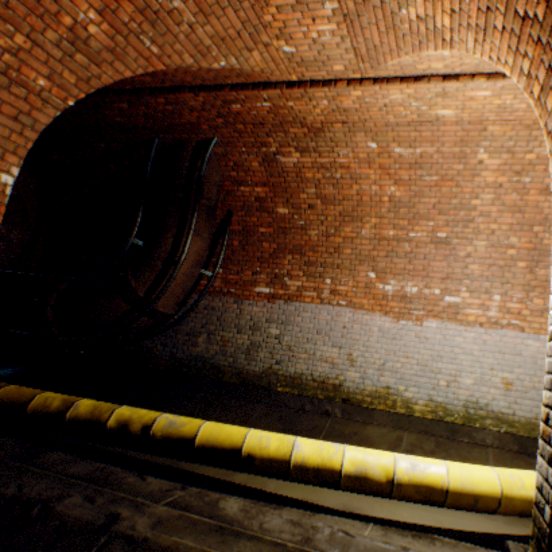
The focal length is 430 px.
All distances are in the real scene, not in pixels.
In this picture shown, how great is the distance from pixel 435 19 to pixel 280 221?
15.2 feet

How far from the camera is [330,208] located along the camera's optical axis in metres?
7.44

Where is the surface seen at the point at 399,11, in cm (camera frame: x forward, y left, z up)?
(387, -109, 229)

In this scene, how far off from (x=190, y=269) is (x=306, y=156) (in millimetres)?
2716

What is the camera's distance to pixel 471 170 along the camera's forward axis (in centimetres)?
617

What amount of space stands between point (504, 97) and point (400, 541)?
4755 mm

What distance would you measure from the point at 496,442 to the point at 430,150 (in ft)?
14.7

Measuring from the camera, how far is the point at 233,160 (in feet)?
25.0

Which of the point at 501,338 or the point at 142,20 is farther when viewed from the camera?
the point at 501,338

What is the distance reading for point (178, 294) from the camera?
7683 millimetres

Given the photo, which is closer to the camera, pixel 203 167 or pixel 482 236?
pixel 482 236

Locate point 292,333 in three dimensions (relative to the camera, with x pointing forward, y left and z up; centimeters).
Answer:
(780, -33, -106)

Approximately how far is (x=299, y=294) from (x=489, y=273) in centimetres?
324

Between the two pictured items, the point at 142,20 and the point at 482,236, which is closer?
the point at 142,20

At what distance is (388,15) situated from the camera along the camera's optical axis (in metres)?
4.02

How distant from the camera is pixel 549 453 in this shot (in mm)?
2017

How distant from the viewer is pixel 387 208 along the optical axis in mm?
7029

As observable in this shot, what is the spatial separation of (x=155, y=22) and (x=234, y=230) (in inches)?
167

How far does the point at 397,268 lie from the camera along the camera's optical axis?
23.6 ft

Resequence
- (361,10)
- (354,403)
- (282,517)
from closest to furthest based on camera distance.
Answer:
(282,517)
(361,10)
(354,403)

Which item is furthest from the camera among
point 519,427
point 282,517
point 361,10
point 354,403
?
point 354,403

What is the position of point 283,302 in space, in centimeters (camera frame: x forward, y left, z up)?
(796, -17, -50)

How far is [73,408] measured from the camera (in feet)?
15.4
